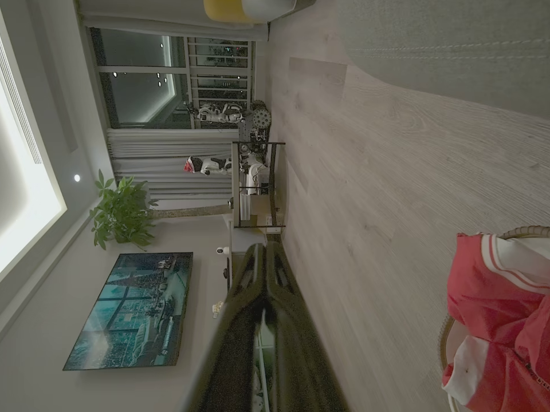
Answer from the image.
what's the real distance the spot at [448, 171] to the spot at [213, 290]
1. 2.2 m
2. 3.9 m
=> 1
what's the real distance the spot at [301, 213] to the spot at [267, 137]
1. 1.2 m
2. 0.8 m
3. 1.7 m
=> 3
what's the real distance the spot at [82, 284] to the spot at [273, 208]
1. 1.4 m
2. 1.0 m
3. 0.7 m
4. 2.0 m
=> 4
How far from the camera would you say the spot at [301, 213] is?
1. 4.1 m
2. 2.0 m
=> 2
Depth estimate for the spot at [448, 171], please.
1. 1.3 m
2. 0.7 m
=> 2
